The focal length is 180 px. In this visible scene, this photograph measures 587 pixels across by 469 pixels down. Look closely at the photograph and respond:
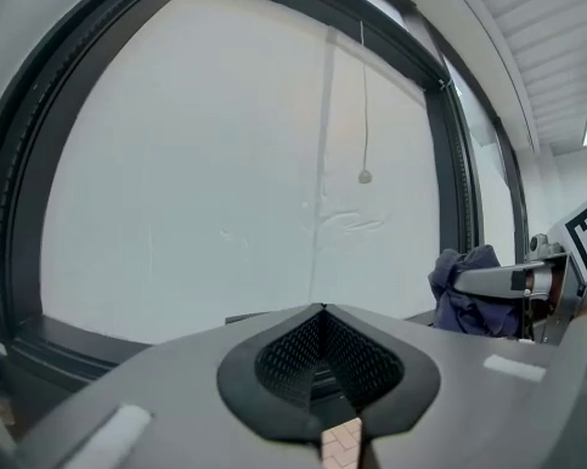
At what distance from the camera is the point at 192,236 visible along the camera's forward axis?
0.222m

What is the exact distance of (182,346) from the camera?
0.208 feet

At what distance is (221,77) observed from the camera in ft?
0.757

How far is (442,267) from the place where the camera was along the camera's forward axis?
0.166 m

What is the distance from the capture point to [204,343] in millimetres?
67

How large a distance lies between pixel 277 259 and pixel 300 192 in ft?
0.346

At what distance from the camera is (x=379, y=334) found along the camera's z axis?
0.223ft

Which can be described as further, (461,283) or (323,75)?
(323,75)

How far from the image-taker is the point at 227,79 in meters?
0.234

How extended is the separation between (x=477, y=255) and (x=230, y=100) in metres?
0.396

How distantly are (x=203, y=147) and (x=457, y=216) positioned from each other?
0.571 metres

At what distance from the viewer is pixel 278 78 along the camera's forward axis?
264 millimetres

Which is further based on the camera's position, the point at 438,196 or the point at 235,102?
the point at 438,196

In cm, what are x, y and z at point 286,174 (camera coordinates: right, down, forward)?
(-1.2, -9.0, 26.7)

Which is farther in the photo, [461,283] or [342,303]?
[342,303]

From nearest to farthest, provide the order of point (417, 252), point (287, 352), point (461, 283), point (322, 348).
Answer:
point (287, 352) < point (322, 348) < point (461, 283) < point (417, 252)

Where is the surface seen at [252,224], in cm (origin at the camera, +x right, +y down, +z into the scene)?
(-5.6, -1.4, 24.9)

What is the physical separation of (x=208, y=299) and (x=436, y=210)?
1.817 ft

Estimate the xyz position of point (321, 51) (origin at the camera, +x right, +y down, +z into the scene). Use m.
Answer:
(0.049, -0.414, 0.298)

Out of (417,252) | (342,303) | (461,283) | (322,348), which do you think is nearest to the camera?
(322,348)

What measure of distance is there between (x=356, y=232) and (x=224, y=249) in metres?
0.215

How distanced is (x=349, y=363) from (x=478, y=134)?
2.001m

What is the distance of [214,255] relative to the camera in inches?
9.09
